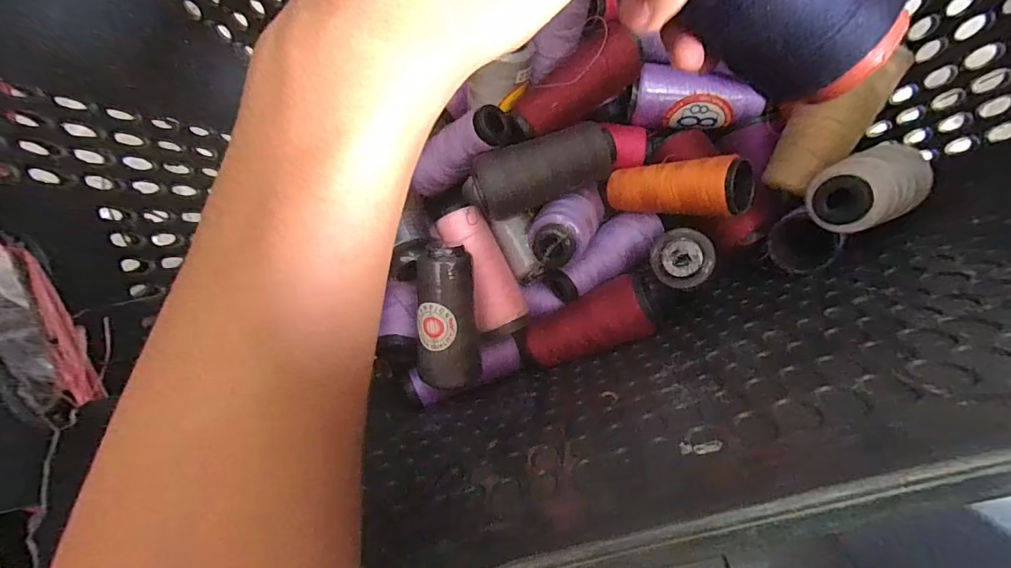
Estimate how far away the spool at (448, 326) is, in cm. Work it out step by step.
Opposite edges: (447, 247), (449, 390)
Actual size ≈ 11.5 cm
Size in the image = √((449 - 447)² + (390 - 247)²) = 143 px
Focal length ≈ 460 px
Distance from the camera = focal length · actual size / size in the image = 460 · 11.5 / 143 = 37.0 cm
